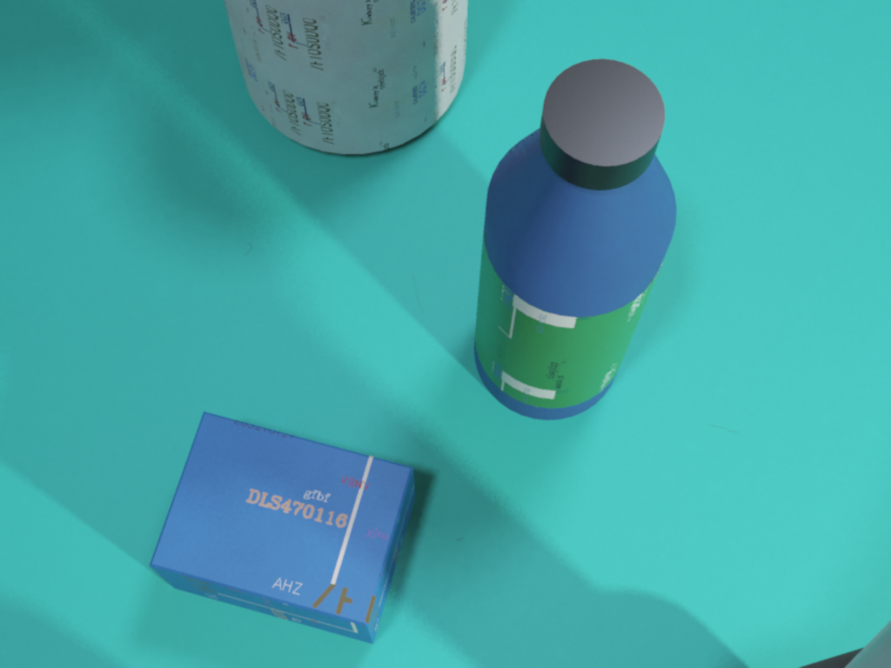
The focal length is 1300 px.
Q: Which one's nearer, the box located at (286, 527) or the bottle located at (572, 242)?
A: The bottle.
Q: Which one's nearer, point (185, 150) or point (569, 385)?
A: Point (569, 385).
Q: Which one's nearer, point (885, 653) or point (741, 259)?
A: Point (885, 653).
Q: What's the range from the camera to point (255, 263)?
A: 19.4 inches.
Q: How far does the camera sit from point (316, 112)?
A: 18.7 inches.
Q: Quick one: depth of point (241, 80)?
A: 20.5 inches.
